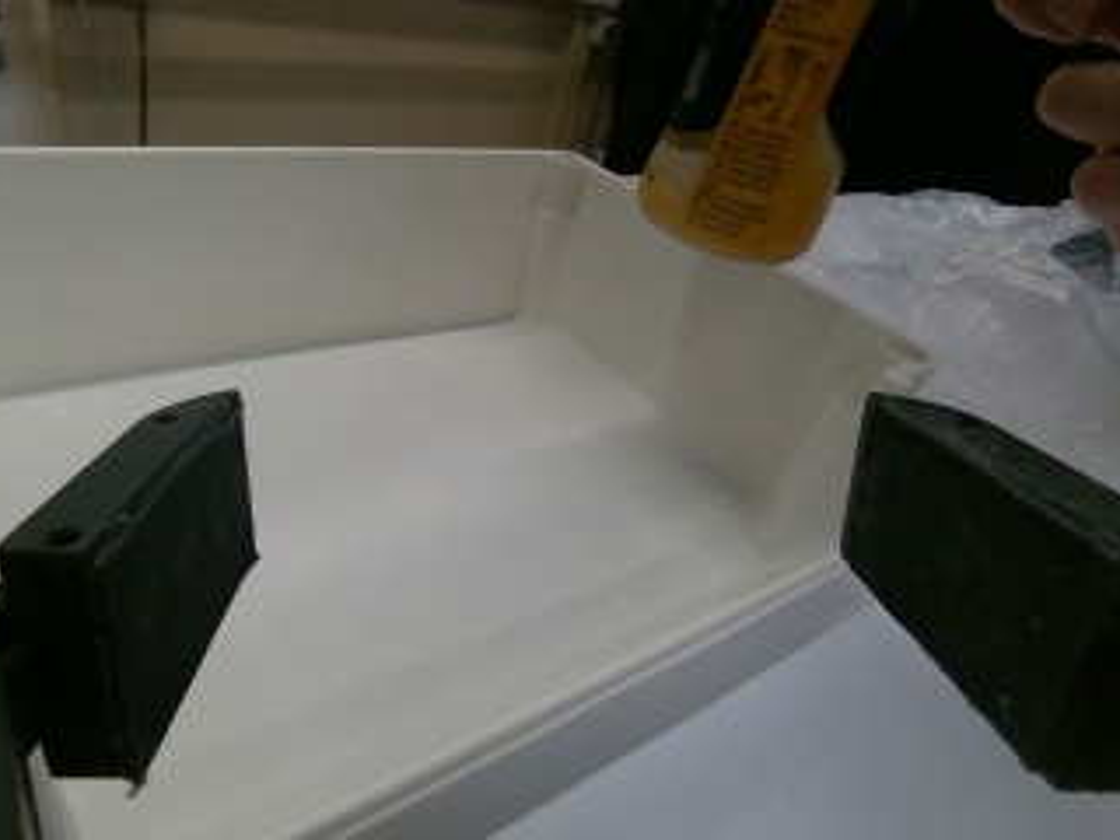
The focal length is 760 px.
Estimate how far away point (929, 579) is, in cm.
8.8
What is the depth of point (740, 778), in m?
0.198
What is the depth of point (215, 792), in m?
0.173
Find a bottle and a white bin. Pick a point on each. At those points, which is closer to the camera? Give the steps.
Bottle: pixel (743, 173), depth ~ 22.2 cm
White bin: pixel (551, 393), depth ~ 32.8 cm
Comparison: 22.2 < 32.8
Answer: bottle
